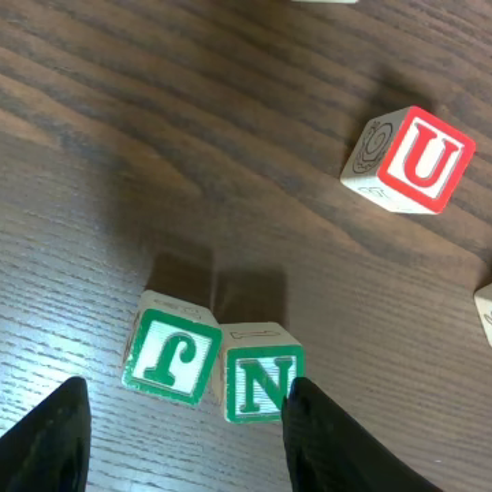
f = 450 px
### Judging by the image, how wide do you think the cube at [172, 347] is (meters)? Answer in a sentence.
Side to side, the width of the cube at [172, 347] is about 0.032 meters.

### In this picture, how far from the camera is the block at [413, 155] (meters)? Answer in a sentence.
The camera sees the block at [413, 155] at a depth of 0.160 meters.

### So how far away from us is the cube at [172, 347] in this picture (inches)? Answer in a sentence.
The distance between the lens and the cube at [172, 347] is 6.2 inches.

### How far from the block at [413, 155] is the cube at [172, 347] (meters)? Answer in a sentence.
The actual distance between the cube at [172, 347] and the block at [413, 155] is close to 0.111 meters.

